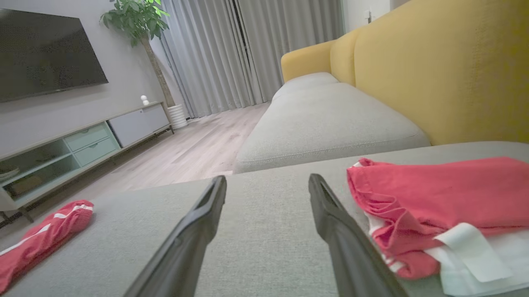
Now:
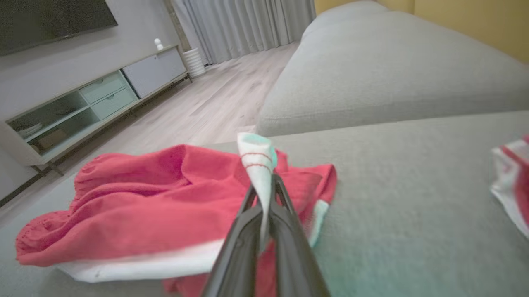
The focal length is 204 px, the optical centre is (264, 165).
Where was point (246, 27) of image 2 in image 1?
[225, 89]
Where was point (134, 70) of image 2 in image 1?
[120, 121]
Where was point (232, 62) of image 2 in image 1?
[213, 117]
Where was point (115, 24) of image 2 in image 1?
[105, 81]
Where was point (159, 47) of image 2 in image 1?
[145, 102]
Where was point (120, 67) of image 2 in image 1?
[107, 119]
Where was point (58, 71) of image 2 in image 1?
[44, 121]
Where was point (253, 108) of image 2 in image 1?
[231, 156]
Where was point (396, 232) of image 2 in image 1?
[303, 209]
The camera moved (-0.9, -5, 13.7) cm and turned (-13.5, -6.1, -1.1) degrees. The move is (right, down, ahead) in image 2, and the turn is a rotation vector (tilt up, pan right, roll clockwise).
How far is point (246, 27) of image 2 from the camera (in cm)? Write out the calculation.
Same point in image 1: (225, 89)
Lens distortion: small
Without the rotation = (225, 89) rotated by (13.5, 6.1, 1.1) degrees = (246, 29)
Disparity in y = 29 - 27 = 2 px, too small to triangulate
Depth by eye ≈ 313.8 cm
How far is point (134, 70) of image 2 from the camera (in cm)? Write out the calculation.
Same point in image 1: (120, 121)
Lens distortion: small
Without the rotation = (120, 121) rotated by (13.5, 6.1, 1.1) degrees = (142, 69)
Disparity in x = 142 - 134 = 8 px, too small to triangulate
Depth by eye ≈ 200.3 cm
